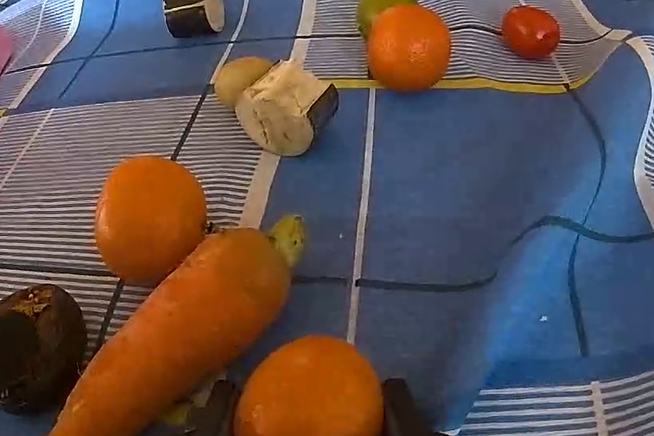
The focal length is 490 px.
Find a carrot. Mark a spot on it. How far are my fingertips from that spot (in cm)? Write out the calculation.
Where the fingertips would meet: pixel (313, 395), depth ≈ 12.9 cm
Carrot: pixel (229, 290), depth ≈ 12.4 cm
Forward = object depth - fingertip depth = 12.4 - 12.9 = -0.5 cm
Right of the fingertips ≈ -2.2 cm
Down from the fingertips ≈ -2.9 cm
Straight-line distance = √(forward² + right² + down²) = √((-0.5)² + (-2.2)² + (-2.9)²) = 3.7 cm
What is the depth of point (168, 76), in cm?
23.8
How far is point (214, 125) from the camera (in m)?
0.207
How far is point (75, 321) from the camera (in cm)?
13.8
